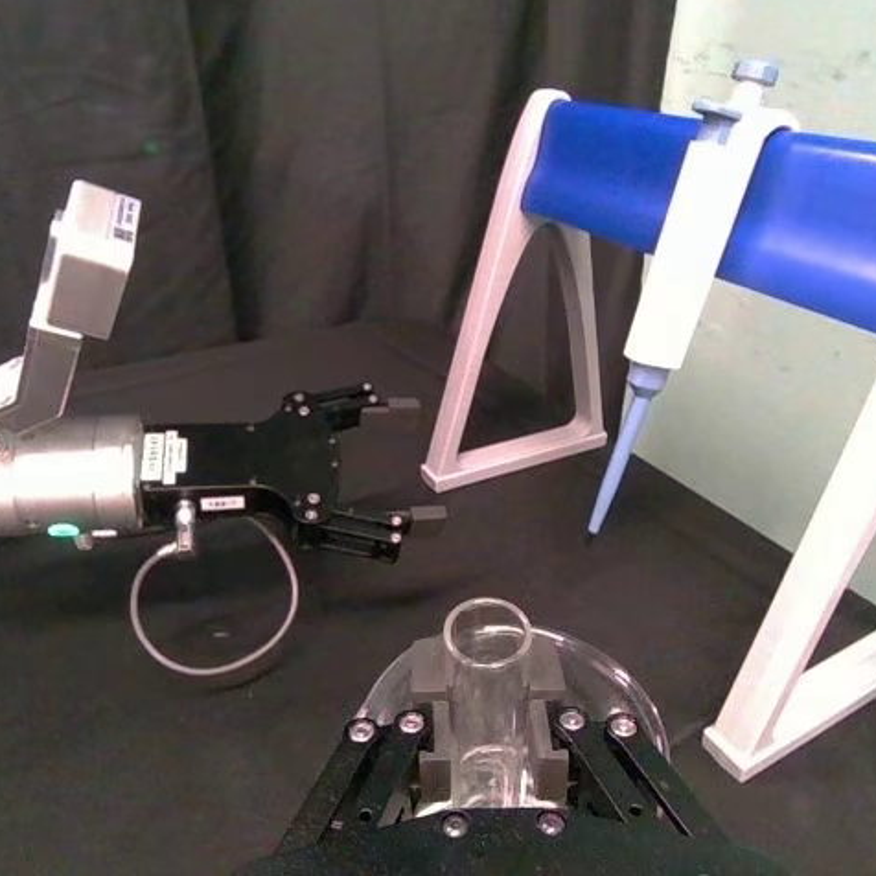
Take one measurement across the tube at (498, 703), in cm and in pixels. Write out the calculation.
True size ≈ 1.5 cm
Endpoints: (449, 703), (527, 703)
Apparent size = 527 - 449 = 78 px
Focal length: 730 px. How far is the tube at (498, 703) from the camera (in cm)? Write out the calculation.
Distance = focal length * true size / apparent size = 730 * 1.5 / 78 = 14.0 cm
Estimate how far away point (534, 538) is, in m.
0.504
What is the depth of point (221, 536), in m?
0.488
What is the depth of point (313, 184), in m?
0.754
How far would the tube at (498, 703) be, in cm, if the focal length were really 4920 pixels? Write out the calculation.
Distance = focal length * true size / apparent size = 4920 * 1.5 / 78 = 94.6 cm
